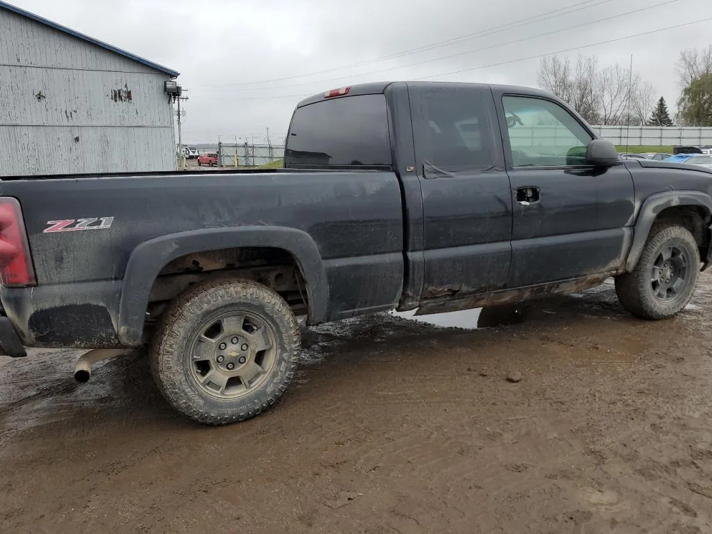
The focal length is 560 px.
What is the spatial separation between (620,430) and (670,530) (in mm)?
838

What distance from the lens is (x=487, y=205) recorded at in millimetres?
3816

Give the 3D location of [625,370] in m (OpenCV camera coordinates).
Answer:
(1.87, 0.72, 3.95)

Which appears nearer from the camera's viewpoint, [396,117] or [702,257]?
[396,117]

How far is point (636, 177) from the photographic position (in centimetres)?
455

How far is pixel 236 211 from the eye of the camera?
304 centimetres

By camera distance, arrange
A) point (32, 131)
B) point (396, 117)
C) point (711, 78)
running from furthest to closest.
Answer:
point (711, 78)
point (32, 131)
point (396, 117)

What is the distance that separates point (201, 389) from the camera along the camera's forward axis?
310cm

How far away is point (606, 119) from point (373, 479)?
213 ft

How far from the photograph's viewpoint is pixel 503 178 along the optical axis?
3.92 metres

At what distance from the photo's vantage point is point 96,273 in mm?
2788

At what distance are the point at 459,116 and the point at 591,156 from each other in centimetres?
110

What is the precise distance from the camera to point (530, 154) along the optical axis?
4151 mm

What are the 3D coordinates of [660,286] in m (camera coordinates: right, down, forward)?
(2.67, 0.17, 4.99)

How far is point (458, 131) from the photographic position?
3.85m

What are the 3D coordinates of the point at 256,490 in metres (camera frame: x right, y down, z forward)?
(-0.46, 1.04, 2.61)

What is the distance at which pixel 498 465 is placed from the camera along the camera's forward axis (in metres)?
2.80

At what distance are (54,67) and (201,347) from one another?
22.6 metres

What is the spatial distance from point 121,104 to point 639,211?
22506 millimetres

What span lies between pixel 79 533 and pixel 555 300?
4878mm

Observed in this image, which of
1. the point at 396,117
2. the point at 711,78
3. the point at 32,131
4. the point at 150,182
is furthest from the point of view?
the point at 711,78

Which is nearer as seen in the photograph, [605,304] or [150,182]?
[150,182]

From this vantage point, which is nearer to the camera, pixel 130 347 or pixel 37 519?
pixel 37 519
